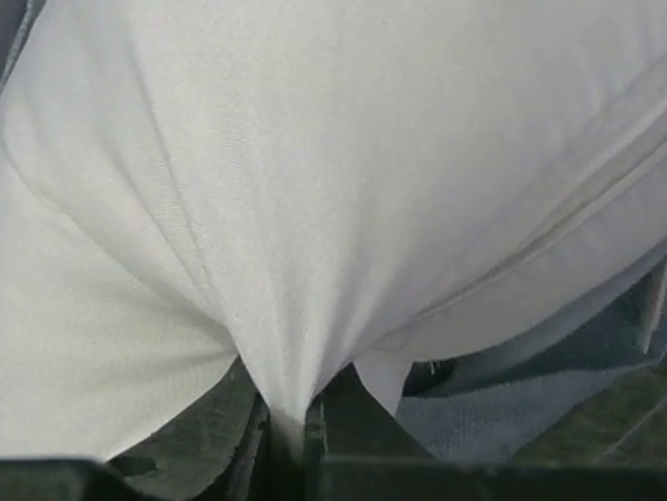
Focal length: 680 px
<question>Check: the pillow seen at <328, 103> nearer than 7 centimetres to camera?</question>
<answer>Nope.</answer>
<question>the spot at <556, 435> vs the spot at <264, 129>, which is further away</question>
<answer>The spot at <556, 435>.</answer>
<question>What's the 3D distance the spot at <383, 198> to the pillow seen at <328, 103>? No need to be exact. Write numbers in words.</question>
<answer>Two centimetres.</answer>
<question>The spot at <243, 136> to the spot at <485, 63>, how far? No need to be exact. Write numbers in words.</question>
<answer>Five centimetres.</answer>
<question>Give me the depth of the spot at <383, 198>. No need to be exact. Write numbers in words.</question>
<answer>Twelve centimetres.</answer>
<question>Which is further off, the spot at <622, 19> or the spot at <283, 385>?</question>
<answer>The spot at <622, 19>.</answer>
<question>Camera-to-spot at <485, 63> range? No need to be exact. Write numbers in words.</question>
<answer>Twelve centimetres.</answer>
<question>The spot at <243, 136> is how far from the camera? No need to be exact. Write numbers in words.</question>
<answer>Twelve centimetres.</answer>
